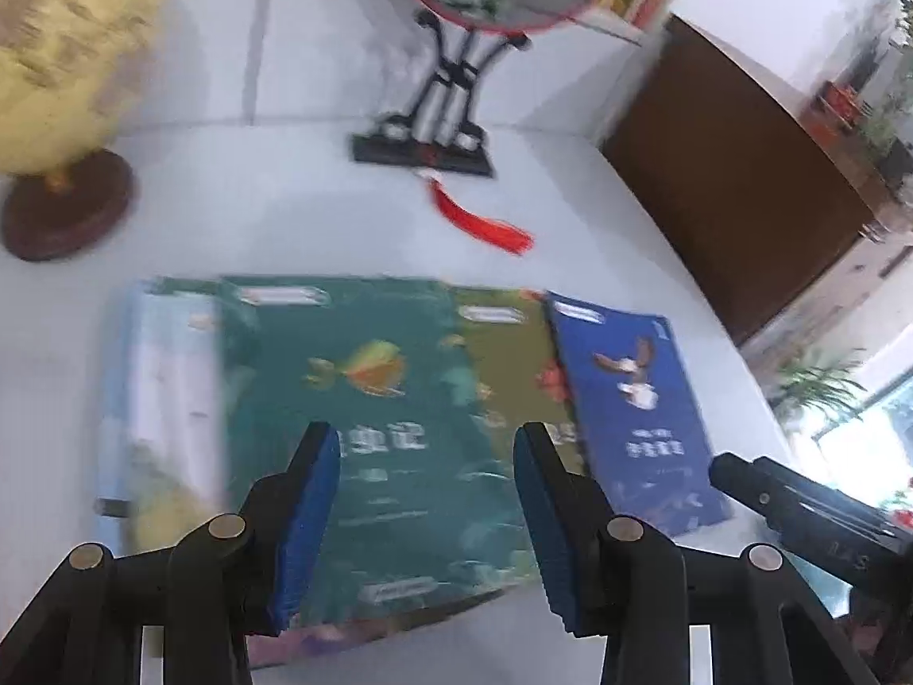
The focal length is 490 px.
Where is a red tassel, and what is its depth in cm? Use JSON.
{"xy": [496, 233], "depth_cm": 46.7}
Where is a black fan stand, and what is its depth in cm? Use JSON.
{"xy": [394, 143], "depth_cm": 48.3}
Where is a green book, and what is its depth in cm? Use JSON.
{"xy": [425, 527], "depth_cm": 25.7}
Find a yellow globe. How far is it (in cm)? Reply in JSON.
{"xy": [59, 60], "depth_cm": 18.2}
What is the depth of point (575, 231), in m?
0.519
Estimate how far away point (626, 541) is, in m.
0.072
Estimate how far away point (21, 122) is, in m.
0.189
